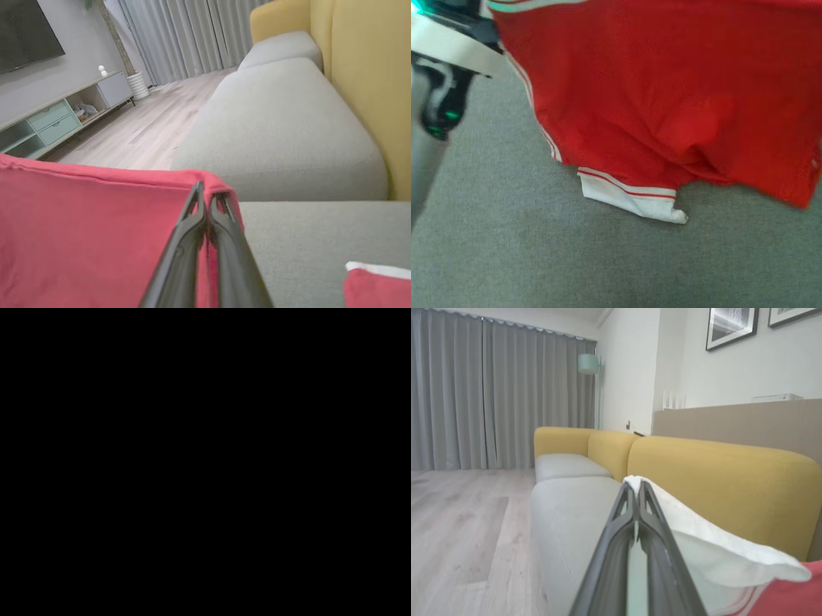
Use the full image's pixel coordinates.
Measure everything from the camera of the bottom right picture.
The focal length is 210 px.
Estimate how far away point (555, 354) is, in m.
3.065
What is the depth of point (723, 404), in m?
1.499
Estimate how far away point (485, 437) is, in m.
2.879
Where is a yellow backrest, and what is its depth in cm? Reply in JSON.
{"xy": [725, 488], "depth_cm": 79.1}
